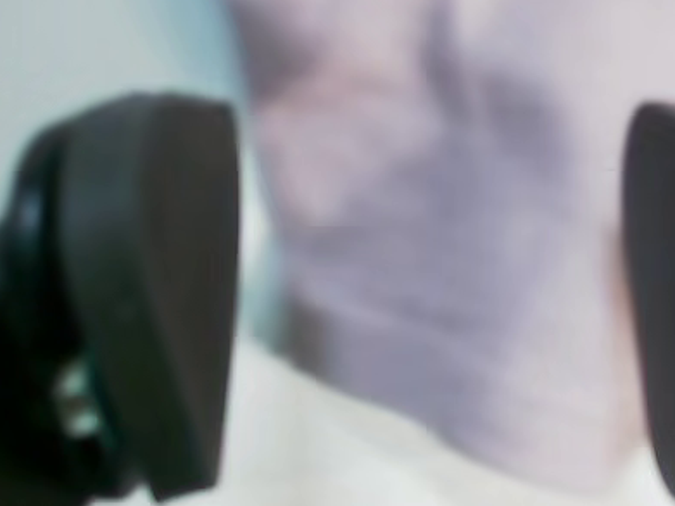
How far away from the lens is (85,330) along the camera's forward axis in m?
0.083

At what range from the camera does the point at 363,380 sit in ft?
0.587

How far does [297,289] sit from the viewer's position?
0.170m

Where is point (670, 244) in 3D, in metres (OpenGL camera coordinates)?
(0.035, 0.001, -0.096)

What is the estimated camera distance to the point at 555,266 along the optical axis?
17.7 centimetres

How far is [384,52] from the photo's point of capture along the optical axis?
0.159 m

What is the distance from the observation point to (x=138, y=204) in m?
0.082

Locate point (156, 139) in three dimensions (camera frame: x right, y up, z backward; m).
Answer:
(-0.016, 0.010, -0.087)

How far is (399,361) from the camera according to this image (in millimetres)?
179

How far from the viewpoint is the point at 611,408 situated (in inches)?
7.50

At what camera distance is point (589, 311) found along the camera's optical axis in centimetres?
18.1

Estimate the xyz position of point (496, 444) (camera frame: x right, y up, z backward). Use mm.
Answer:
(33, -39, -190)
